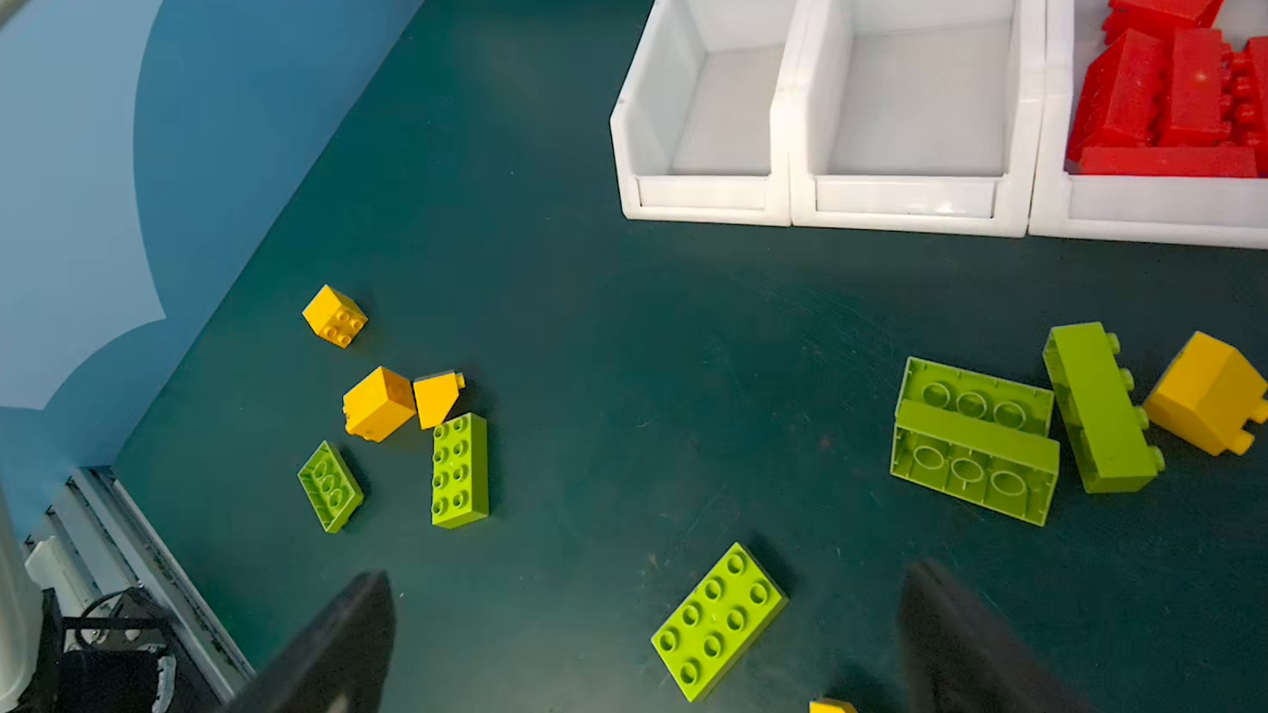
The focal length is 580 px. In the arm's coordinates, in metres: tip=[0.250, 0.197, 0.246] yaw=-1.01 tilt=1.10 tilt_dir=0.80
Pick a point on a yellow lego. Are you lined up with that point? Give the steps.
Yellow lego: pixel (1202, 404)
Where the gripper would land if it went straight down: (835, 674)
Error right in the image ≈ 0.167 m
Error up in the image ≈ 0.087 m
Image right, in the arm's axes = (cos(yaw), sin(yaw)) = (cos(-1.01), sin(-1.01)) = (0.532, -0.847)
Image up, in the arm's axes = (-sin(yaw), cos(yaw)) = (0.847, 0.532)
Move = error right × image right + error up × image up = 0.167 × (0.532, -0.847) + 0.087 × (0.847, 0.532) = (0.163, -0.095) m
Target = tip + move = (0.250, 0.197) + (0.163, -0.095) = (0.413, 0.102) m
Length of the move = √(0.163² + (-0.095)²) = 0.189 m
Lined up (within 0.02 m)? 0.189 ≥ 0.02, so no
